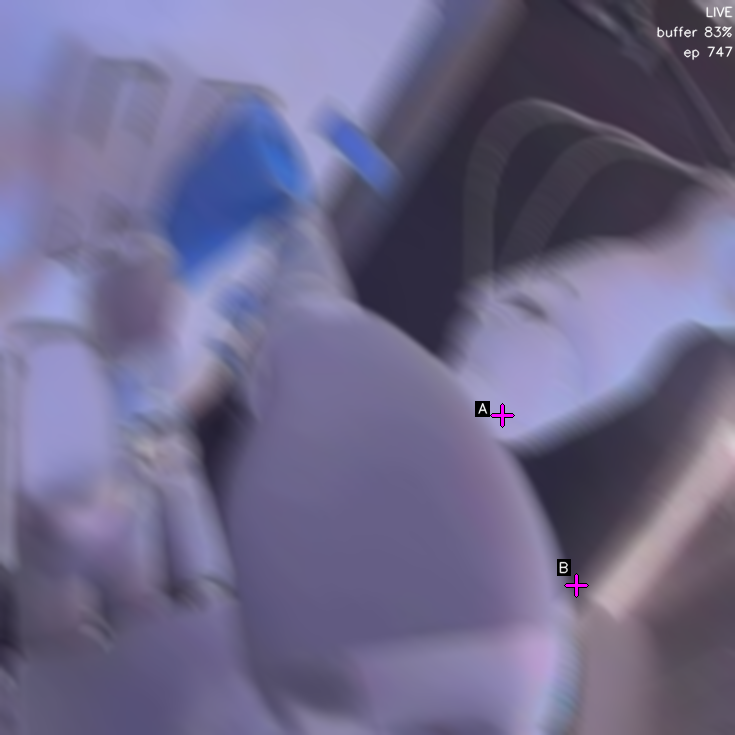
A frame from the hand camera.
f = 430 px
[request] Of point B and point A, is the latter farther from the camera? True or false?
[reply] false
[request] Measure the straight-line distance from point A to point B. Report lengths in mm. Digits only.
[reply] 1085
